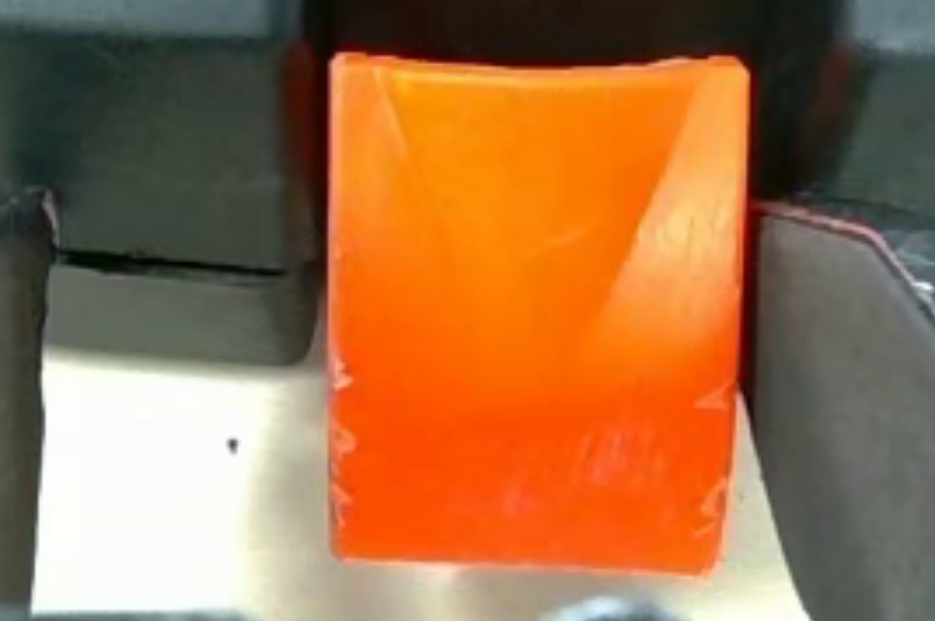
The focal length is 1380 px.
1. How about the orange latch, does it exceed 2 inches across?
no
